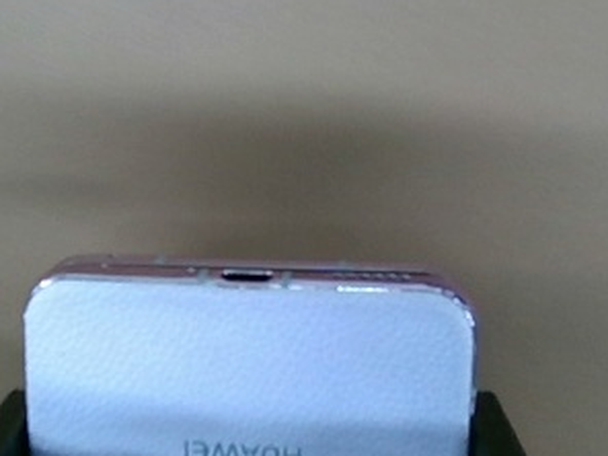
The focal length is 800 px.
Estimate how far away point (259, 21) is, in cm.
21.0
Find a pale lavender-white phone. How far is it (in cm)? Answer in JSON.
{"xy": [247, 428], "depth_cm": 12.5}
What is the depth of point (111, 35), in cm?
20.9
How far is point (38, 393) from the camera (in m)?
0.126
